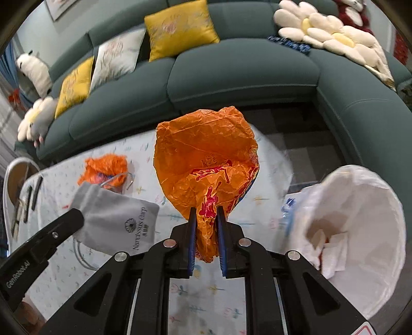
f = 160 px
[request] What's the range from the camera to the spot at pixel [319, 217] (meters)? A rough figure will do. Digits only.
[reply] 0.29
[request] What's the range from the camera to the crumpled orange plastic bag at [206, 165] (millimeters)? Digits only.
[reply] 121
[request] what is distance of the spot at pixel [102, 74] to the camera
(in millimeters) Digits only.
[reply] 716
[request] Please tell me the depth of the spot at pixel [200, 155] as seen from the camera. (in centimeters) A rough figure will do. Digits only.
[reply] 12
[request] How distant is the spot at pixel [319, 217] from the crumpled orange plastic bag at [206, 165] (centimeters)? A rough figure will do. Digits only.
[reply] 33
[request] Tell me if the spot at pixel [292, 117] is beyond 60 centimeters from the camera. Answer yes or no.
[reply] yes
